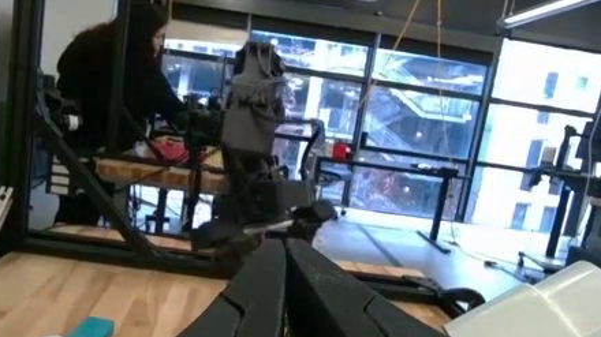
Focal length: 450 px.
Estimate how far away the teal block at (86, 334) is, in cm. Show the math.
True size: about 4.4 cm
Edge pixels: (70, 334), (111, 334)
Size in the image = 111 - 70 = 41 px
Depth = focal length * true size / size in the image = 450 * 4.4 / 41 = 48.3 cm
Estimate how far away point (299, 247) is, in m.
0.101
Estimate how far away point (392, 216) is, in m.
4.630
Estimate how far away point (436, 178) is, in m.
4.572
